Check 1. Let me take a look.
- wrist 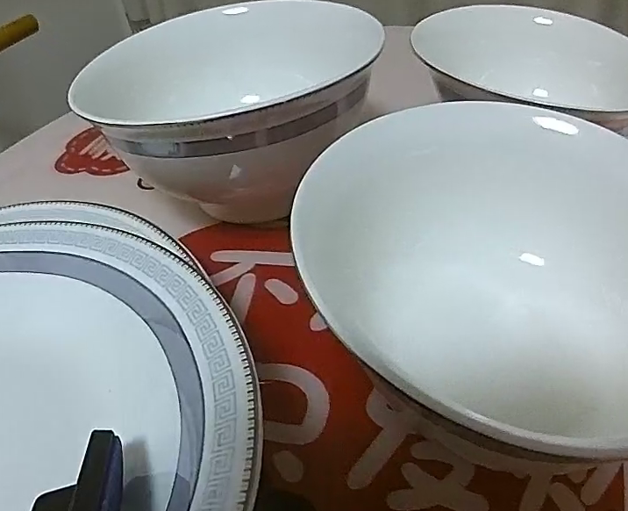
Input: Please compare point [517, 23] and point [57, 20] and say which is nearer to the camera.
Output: point [517, 23]
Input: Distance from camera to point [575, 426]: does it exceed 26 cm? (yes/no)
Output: no
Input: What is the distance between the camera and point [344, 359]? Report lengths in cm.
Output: 16.5 cm
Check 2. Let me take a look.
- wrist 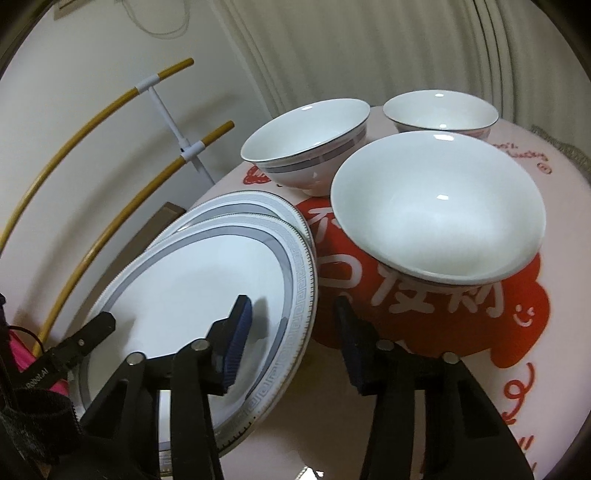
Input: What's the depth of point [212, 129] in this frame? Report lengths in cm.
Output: 132.4 cm
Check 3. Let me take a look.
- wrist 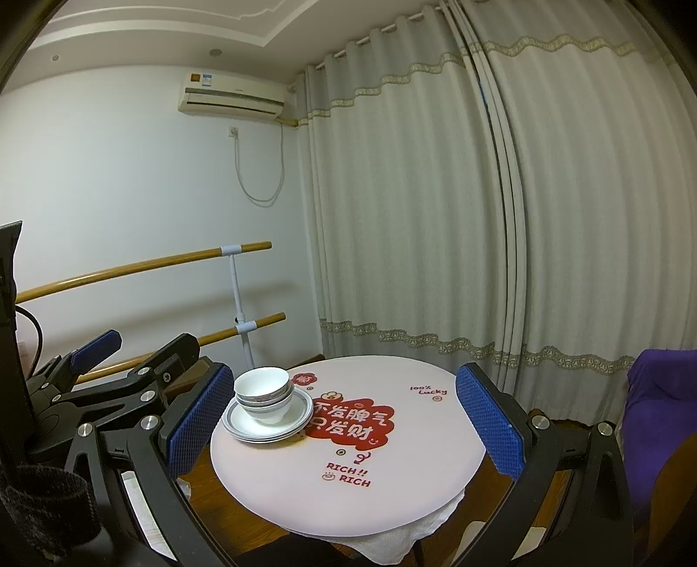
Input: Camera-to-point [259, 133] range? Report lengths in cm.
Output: 170.0 cm
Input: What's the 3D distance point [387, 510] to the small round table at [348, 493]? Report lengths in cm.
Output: 6.9 cm
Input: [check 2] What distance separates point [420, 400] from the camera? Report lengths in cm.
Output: 7.8 cm
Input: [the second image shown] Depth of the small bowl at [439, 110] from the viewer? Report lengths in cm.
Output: 17.5 cm
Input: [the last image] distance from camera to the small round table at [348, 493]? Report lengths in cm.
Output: 32.2 cm
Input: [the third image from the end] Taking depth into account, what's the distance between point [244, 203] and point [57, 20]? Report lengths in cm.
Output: 155.7 cm
